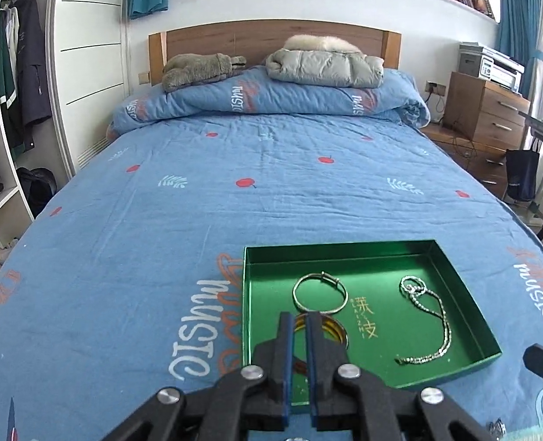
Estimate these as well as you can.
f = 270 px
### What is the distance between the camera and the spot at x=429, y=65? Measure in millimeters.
1403 mm

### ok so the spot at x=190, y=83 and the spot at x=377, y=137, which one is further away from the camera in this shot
the spot at x=190, y=83

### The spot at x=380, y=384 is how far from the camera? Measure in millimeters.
64 mm

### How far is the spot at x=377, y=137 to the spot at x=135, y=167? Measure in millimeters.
854 mm

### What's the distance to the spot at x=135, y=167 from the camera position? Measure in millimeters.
734 mm

